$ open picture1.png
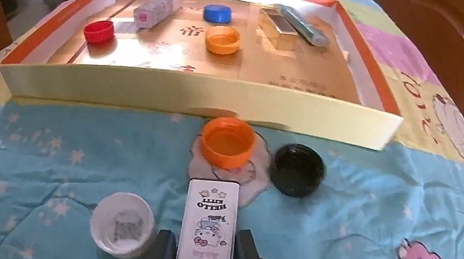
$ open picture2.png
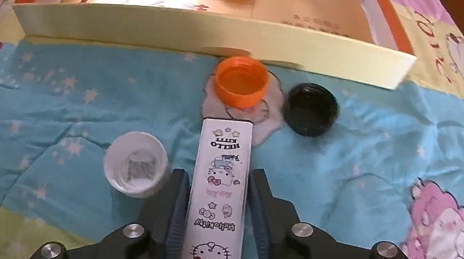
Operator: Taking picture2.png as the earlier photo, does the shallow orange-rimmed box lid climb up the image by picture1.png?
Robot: no
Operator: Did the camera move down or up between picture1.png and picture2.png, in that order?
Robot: down
